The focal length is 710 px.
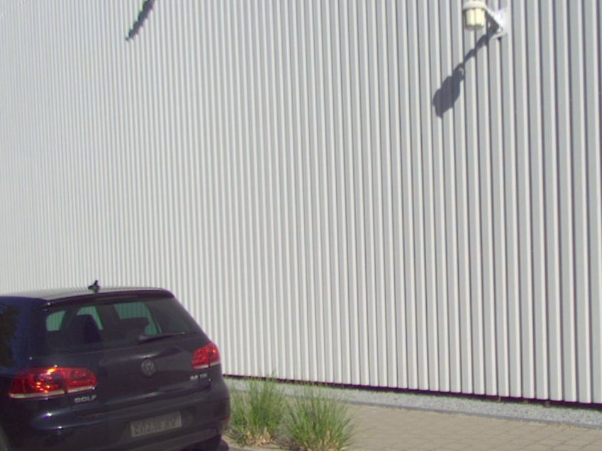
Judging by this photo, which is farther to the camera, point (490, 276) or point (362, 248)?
point (362, 248)

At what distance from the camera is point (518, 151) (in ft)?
23.3

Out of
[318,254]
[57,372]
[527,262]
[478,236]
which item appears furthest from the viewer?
[318,254]

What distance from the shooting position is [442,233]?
7.67 m

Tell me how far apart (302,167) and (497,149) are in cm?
292

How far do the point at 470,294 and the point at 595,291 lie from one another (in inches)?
54.9

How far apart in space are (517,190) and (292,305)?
3.56 meters

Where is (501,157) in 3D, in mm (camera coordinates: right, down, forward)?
(2068, -686, 7209)

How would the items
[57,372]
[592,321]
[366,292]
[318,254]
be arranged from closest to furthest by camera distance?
1. [57,372]
2. [592,321]
3. [366,292]
4. [318,254]

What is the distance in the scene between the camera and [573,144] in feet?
21.9

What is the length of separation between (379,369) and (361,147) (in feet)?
8.55

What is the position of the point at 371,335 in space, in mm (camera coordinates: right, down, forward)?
(853, 1287, 8359)

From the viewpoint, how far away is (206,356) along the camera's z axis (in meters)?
5.29

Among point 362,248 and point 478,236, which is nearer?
point 478,236

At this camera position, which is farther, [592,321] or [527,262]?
[527,262]

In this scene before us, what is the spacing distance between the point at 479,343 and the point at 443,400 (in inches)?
29.7

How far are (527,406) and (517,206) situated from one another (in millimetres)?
1970

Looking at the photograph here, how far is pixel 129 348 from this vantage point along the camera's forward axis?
15.8ft

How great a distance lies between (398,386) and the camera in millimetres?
8037

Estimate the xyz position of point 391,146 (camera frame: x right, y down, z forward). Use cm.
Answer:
(107, -90, 830)

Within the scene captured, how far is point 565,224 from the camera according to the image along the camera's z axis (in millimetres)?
6653

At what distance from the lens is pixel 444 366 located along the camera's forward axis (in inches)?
299

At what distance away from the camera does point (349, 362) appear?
8613mm
